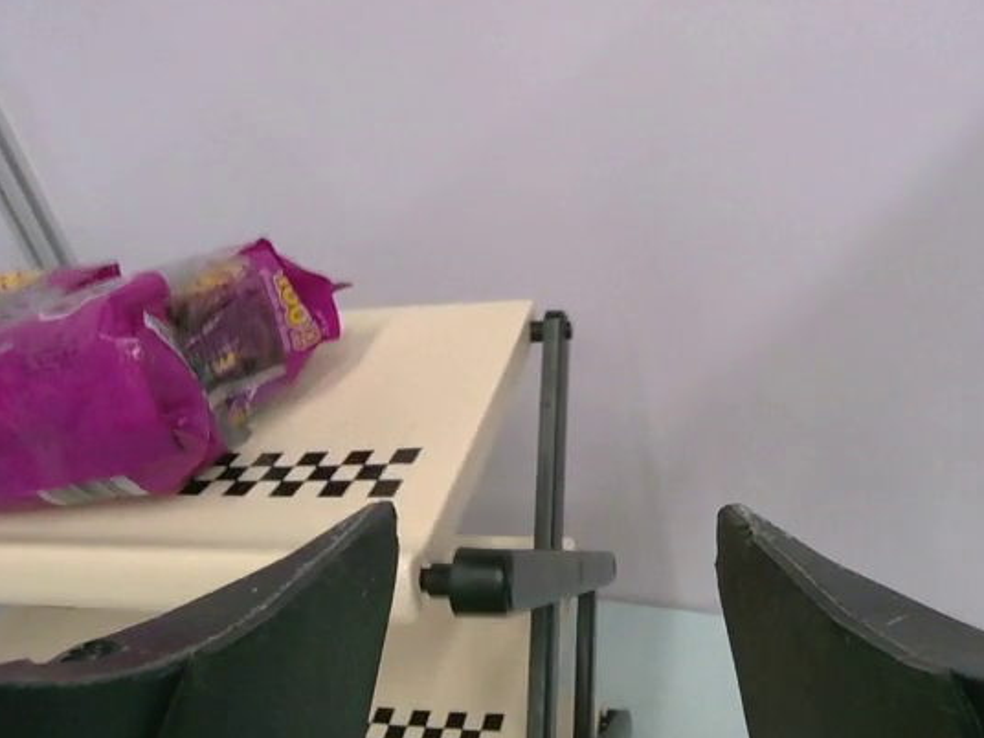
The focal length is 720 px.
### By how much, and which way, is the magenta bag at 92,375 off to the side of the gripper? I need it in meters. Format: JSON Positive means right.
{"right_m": -0.175}

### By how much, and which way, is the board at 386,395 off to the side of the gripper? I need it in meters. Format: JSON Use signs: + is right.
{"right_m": -0.090}

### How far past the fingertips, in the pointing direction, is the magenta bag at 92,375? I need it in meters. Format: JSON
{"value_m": 0.107}

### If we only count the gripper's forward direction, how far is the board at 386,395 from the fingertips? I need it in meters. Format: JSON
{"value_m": 0.175}

